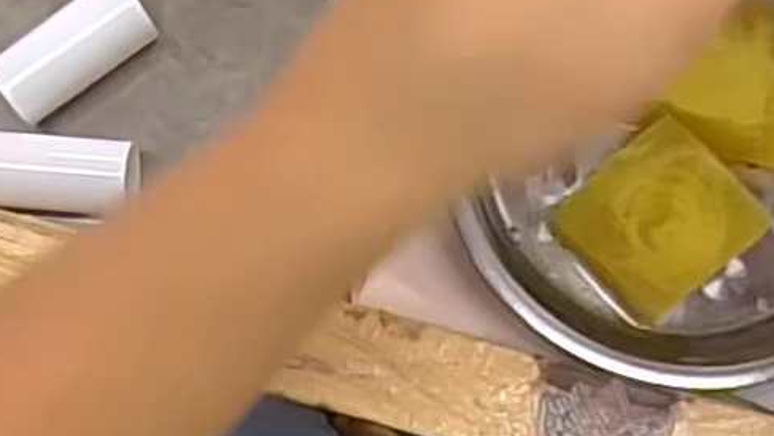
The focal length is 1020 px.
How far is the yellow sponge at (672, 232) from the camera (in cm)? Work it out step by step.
Endpoints: (597, 281), (722, 161)
Actual size ≈ 4.7 cm
Size in pixels = √((722 − 597)² + (281 − 161)²) = 173 px
Distance = focal length × actual size ÷ size in pixels = 1020 × 4.7 ÷ 173 = 27.7 cm
